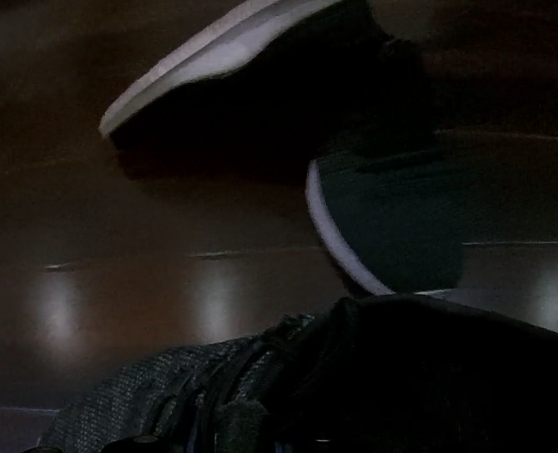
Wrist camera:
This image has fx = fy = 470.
extra depth of the spot at (34, 21) over the spot at (191, 328) - 0.265 metres
the spot at (101, 207)/the spot at (431, 76) farther from lens - the spot at (431, 76)
farther object (the spot at (13, 249) | the spot at (246, 30)) - the spot at (13, 249)
spatial distance the spot at (13, 249) to the spot at (249, 314) - 0.234 metres
